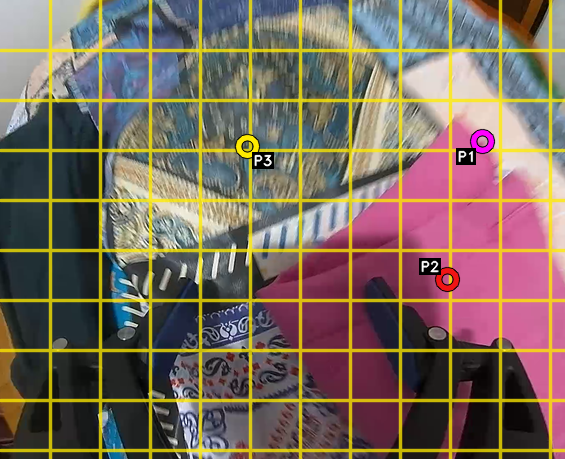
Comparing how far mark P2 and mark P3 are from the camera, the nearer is mark P2.
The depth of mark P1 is 13.8 cm.
